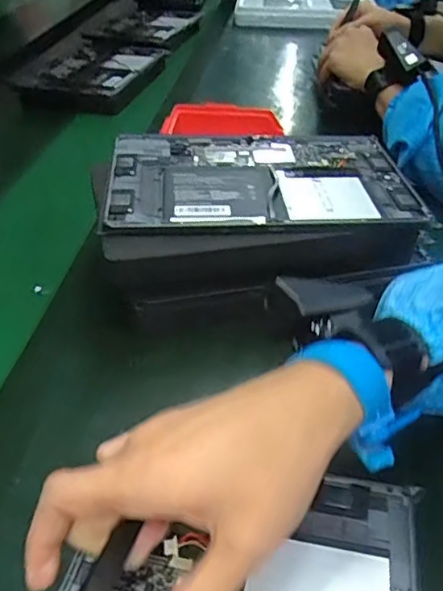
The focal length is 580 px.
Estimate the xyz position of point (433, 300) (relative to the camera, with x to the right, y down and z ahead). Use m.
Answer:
(0.115, 0.003, 0.307)

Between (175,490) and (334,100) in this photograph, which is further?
(334,100)

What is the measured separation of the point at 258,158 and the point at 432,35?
0.67 meters

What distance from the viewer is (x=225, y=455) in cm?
24.1

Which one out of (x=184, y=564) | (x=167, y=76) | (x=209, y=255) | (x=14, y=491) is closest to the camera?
(x=184, y=564)

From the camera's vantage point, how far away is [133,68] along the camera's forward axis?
1.00 m

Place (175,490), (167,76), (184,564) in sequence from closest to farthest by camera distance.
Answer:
1. (175,490)
2. (184,564)
3. (167,76)

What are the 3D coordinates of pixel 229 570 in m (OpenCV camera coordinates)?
(0.003, 0.108, 0.229)

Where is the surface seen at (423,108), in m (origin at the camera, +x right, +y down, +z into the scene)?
(0.234, -0.217, 0.652)

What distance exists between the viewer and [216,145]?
21.76 inches

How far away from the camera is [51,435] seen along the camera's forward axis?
15.08 inches

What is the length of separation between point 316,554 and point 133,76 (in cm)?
86.3

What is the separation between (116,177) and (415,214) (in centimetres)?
25.1

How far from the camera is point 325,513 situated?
0.31 m

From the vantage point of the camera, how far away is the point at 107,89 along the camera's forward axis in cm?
92.8

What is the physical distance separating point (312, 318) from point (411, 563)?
0.13 m

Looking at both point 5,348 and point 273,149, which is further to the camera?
point 273,149

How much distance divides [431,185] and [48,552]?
52.8cm

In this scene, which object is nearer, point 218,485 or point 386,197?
point 218,485

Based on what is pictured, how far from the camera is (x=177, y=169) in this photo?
1.682 feet

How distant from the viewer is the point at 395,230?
0.44m

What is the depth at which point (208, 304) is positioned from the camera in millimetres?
453

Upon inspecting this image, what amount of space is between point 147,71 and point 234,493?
0.92 metres
